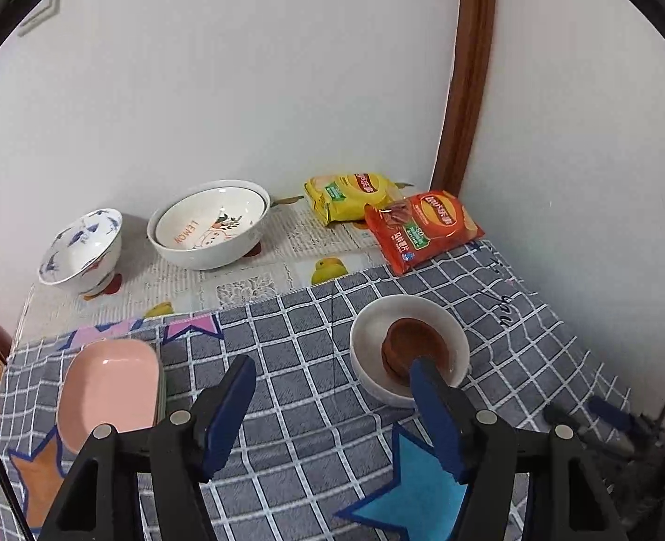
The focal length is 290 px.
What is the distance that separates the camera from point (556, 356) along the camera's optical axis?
298 mm

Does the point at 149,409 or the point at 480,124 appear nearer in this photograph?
the point at 149,409

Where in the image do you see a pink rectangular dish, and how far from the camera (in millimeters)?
[109, 383], 240 millimeters

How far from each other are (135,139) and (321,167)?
359 millimetres

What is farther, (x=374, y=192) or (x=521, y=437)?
(x=374, y=192)

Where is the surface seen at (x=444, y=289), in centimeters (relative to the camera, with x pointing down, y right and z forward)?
(2.6, 16.1, 39.0)

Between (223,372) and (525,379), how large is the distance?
1.194ft

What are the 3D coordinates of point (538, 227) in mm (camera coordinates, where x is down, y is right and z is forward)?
(-93, 411, 463)

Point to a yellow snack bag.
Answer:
(347,192)

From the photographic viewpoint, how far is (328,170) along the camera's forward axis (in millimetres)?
557

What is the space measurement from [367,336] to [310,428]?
110mm

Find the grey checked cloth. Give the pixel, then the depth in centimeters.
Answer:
[291, 336], 32.6 centimeters

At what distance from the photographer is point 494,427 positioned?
6.5cm

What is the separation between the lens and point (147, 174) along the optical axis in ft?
1.331

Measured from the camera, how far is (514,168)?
480 millimetres

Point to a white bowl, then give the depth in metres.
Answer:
[371, 331], 0.293 metres

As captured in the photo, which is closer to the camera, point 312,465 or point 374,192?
point 312,465

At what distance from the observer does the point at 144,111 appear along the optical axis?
1.103ft

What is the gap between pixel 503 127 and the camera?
0.466m

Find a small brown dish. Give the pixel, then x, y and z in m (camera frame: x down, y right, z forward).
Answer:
(415, 343), at (0.073, 0.084, 0.275)

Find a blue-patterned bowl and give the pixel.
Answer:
[83, 251]

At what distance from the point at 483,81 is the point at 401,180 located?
318 mm

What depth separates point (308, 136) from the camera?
49.3cm
